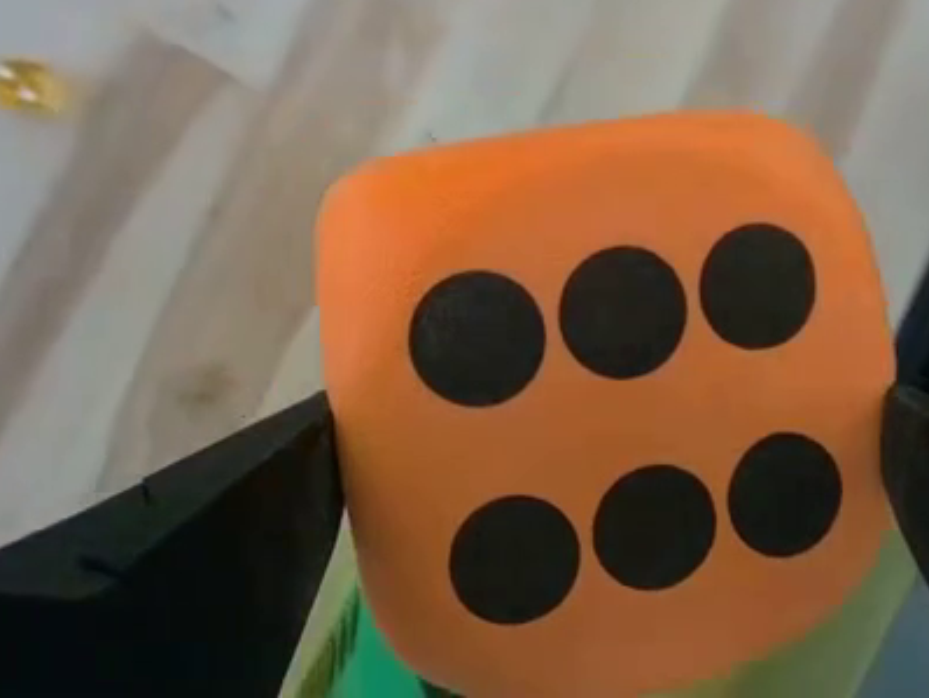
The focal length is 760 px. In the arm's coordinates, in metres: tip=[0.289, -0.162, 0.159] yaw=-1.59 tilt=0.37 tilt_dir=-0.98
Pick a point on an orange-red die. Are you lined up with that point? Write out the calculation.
Orange-red die: at (601, 407)
Spot straight below the gripper: (620, 416)
Offset right in the picture: about -0.007 m
Offset up in the picture: about 0.005 m
Picture right, in the arm's axes = (cos(yaw), sin(yaw)) = (cos(-1.59), sin(-1.59)) = (-0.019, -1.000)
Picture up, in the arm's axes = (-sin(yaw), cos(yaw)) = (1.000, -0.019)
Move = offset right * picture right + offset up * picture up = -0.007 * (-0.019, -1.000) + 0.005 * (1.000, -0.019) = (0.005, 0.007) m
New position = tip + move = (0.289, -0.162) + (0.005, 0.007) = (0.294, -0.155) m
Distance to move = sqrt(0.005^2 + 0.007^2) = 0.009 m
Lined up (within 0.02 m)? 0.009 < 0.02, so yes
